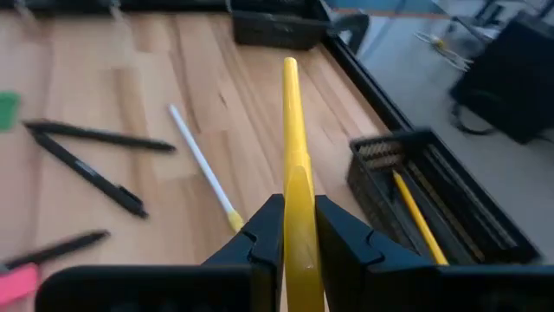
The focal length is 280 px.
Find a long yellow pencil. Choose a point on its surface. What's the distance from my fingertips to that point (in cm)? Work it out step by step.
Where the fingertips would meet: pixel (302, 206), depth ≈ 10.9 cm
Long yellow pencil: pixel (305, 285), depth ≈ 7.8 cm
Forward = object depth - fingertip depth = 7.8 - 10.9 = -3.1 cm
Right of the fingertips ≈ -0.2 cm
Down from the fingertips ≈ 1.7 cm
Straight-line distance = sqrt(forward^2 + right^2 + down^2) = sqrt((-3.1)^2 + (-0.2)^2 + 1.7^2) = 3.5 cm
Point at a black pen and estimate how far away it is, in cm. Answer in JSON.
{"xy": [93, 237], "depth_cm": 21.9}
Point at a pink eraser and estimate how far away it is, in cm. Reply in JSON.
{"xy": [20, 280], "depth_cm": 19.3}
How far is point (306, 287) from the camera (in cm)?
7.8
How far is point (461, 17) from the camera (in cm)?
283.7
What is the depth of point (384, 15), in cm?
272.1
